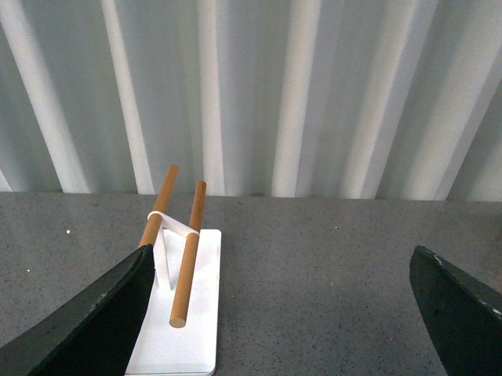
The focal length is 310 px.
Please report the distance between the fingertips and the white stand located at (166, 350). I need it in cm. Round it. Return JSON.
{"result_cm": 33}
